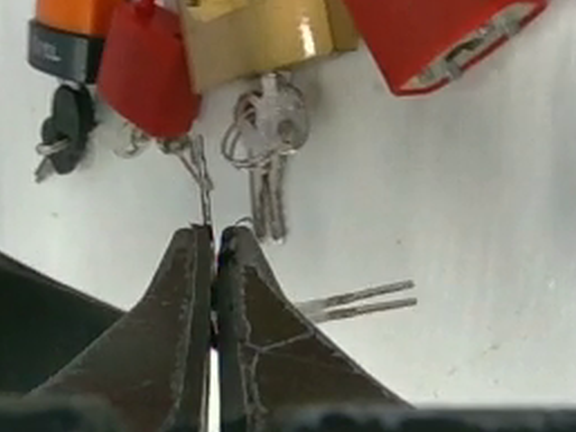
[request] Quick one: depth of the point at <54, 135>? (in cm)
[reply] Approximately 31.8 centimeters.
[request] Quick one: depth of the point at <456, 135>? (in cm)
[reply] Approximately 19.5 centimeters.
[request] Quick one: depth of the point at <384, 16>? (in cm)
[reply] Approximately 17.7 centimeters.
